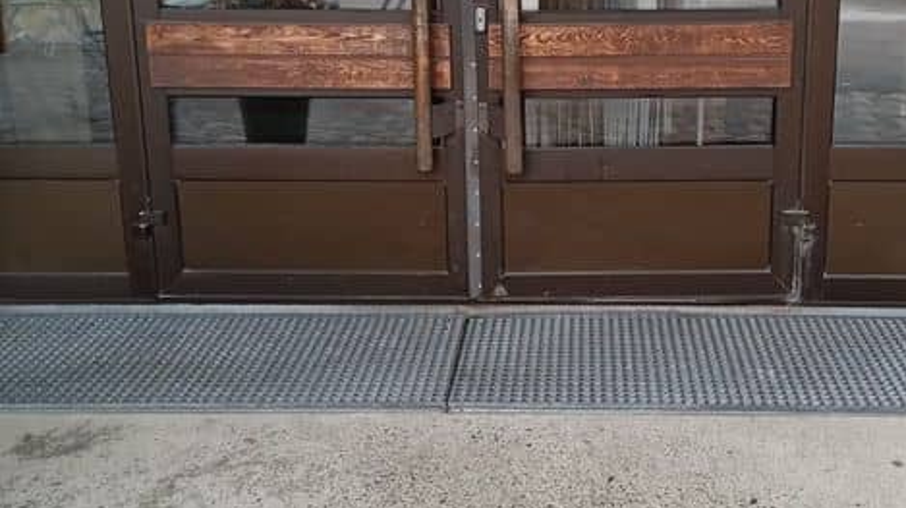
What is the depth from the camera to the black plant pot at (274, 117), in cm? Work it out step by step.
Edge pixels: (241, 120), (309, 120)
Real span across the line of sight ≈ 23.3 cm
Apparent span = 309 − 241 = 68 px
Focal length ≈ 1060 px
Depth = focal length × real span / apparent span = 1060 × 23.3 / 68 = 363.2 cm
